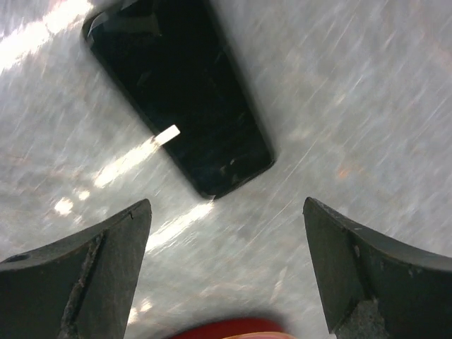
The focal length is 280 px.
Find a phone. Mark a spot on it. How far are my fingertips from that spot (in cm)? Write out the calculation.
Where the fingertips would meet: pixel (227, 205), depth ≈ 14.9 cm
Phone: pixel (164, 49), depth ≈ 16.3 cm
Forward = object depth - fingertip depth = 16.3 - 14.9 = 1.4 cm
Right of the fingertips ≈ -3.7 cm
Down from the fingertips ≈ -9.0 cm
Distance = √(forward² + right² + down²) = √(1.4² + (-3.7)² + (-9.0)²) = 9.8 cm
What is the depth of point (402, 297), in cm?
6.4
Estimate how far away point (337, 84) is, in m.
0.226
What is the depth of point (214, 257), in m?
0.282
